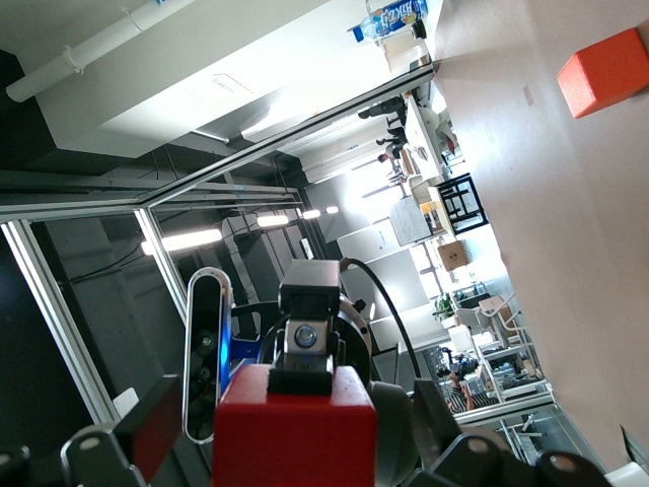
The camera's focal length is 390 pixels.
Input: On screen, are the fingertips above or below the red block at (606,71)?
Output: below
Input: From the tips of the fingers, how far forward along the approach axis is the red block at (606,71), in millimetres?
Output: about 195 mm
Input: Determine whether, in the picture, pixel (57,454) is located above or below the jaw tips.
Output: below
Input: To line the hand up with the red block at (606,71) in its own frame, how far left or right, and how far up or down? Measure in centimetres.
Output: right: 25.6 cm / up: 18.9 cm
